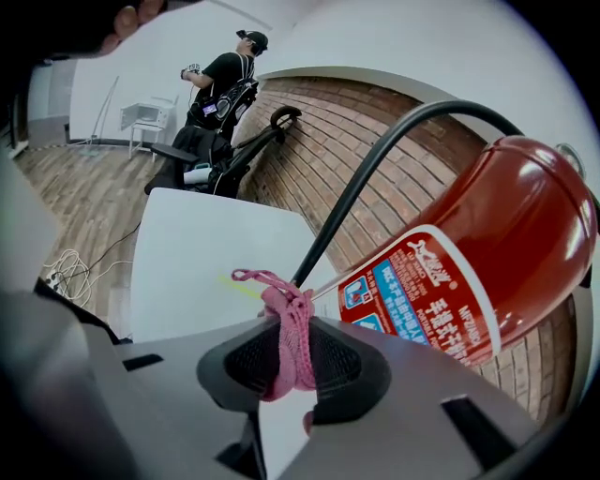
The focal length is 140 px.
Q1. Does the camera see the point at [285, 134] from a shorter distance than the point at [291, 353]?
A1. No.

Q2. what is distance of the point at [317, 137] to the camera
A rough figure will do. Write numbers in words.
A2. Sixty-three centimetres.

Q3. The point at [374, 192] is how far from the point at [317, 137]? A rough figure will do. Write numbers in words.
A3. Forty-five centimetres.

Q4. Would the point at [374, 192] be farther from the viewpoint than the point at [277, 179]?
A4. No.

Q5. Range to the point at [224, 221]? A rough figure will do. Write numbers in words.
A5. Thirty-seven centimetres.

